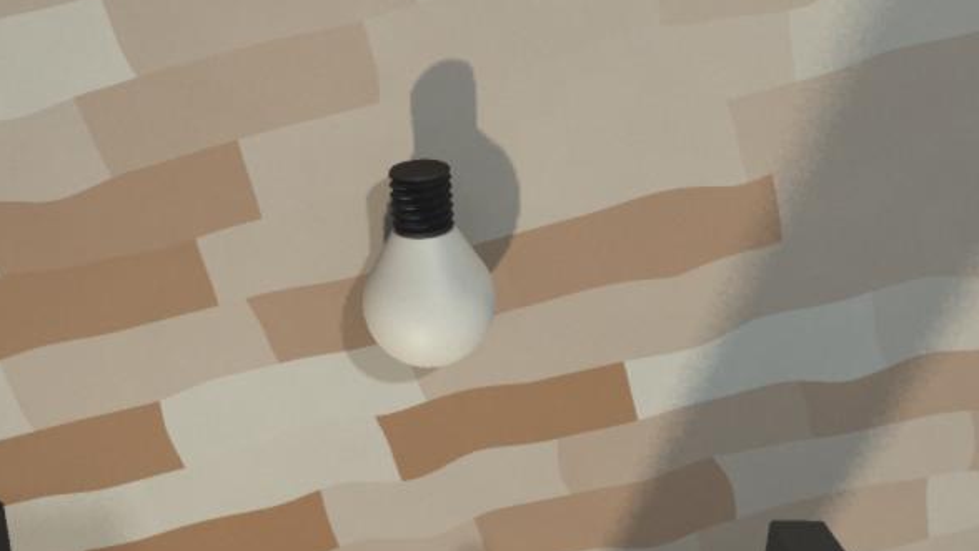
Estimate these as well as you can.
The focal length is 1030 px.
[INFO] TCP lateral offset to the surface at x=77, y=531 (inches): left 4
[INFO] the surface at x=906, y=220 offset from gripper (L/R) (inches): right 5
[INFO] hand-frame displacement to the bulb at x=427, y=275 (inches): right 0; up 0; forward 3
